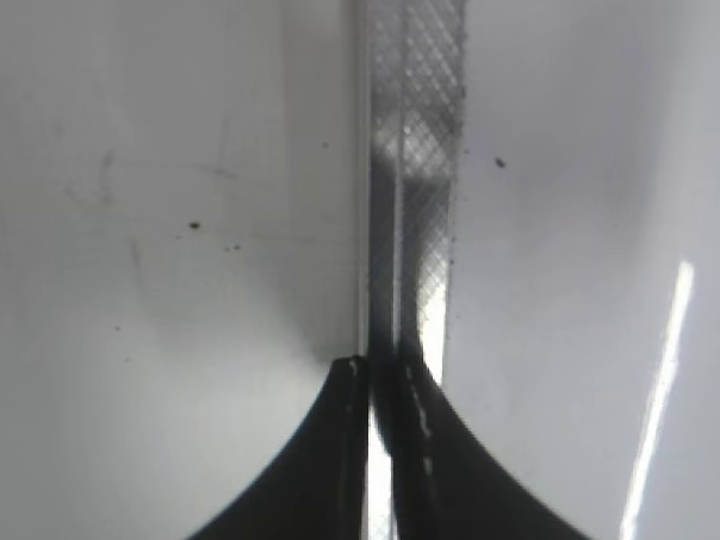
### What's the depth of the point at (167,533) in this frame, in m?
Roughly 0.140 m.

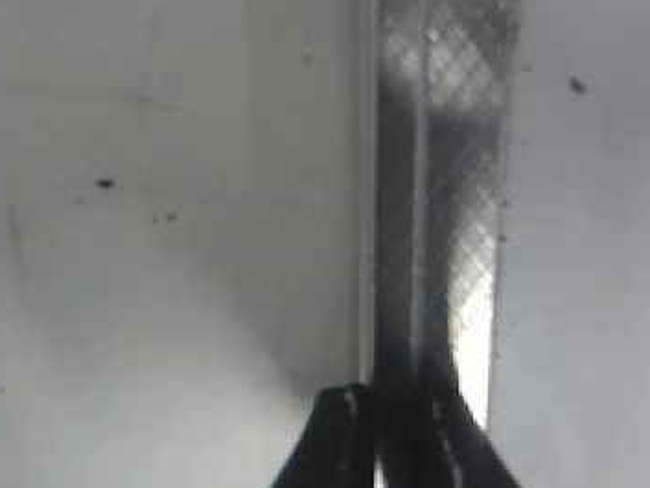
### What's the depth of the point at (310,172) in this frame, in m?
Roughly 0.109 m.

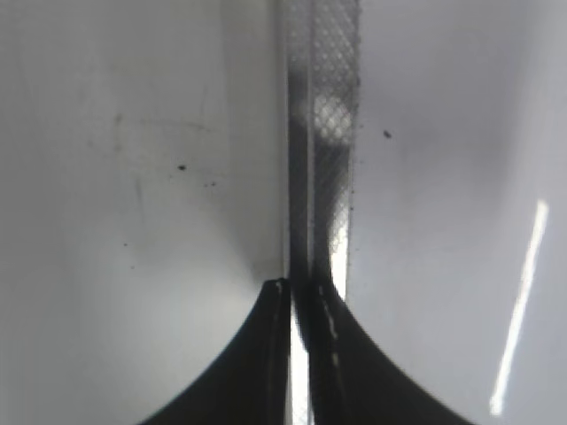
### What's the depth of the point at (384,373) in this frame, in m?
Roughly 0.076 m.

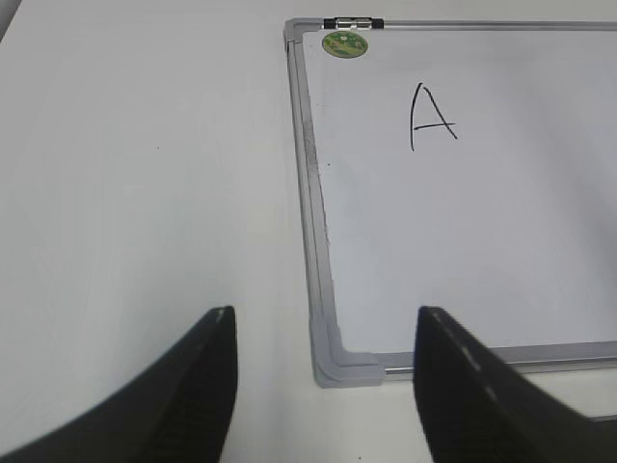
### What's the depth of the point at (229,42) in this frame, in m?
Roughly 0.587 m.

